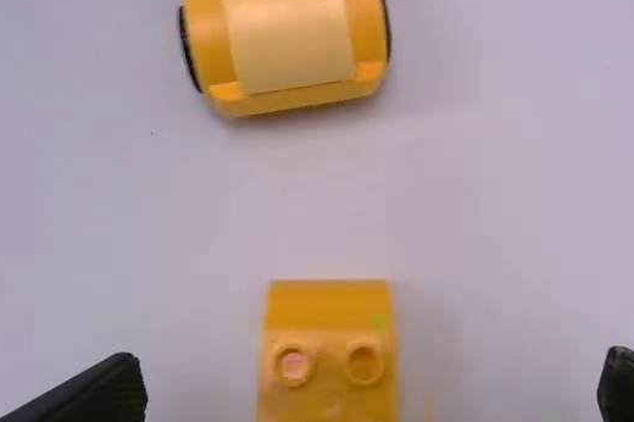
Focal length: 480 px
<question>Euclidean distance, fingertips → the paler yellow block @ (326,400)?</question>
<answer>0.014 meters.</answer>
